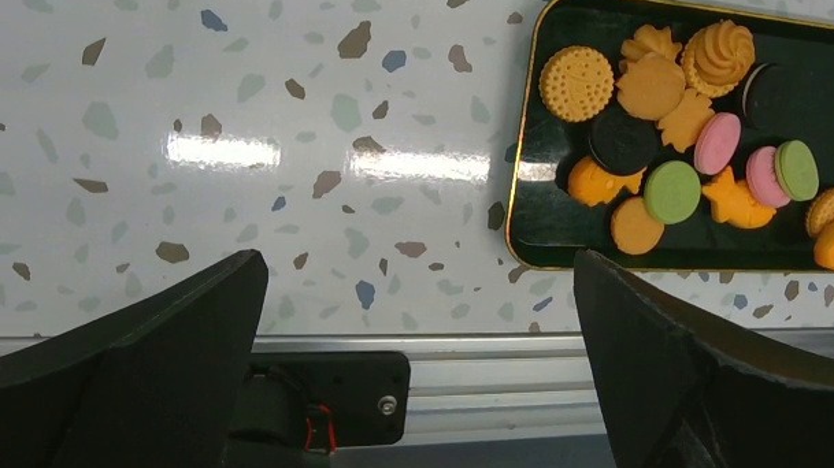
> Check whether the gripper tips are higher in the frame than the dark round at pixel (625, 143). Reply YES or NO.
NO.
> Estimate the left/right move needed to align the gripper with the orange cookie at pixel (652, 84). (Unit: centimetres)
From here, 13.7 cm to the right.
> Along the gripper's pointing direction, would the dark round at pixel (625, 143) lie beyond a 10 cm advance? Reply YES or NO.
YES
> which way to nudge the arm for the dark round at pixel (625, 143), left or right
I'm going with right.
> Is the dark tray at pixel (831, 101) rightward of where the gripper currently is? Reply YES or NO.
YES
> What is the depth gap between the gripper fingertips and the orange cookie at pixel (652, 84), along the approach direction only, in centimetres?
The orange cookie at pixel (652, 84) is 18.0 cm ahead.
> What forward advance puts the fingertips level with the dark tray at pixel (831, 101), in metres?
0.221 m from the fingertips.
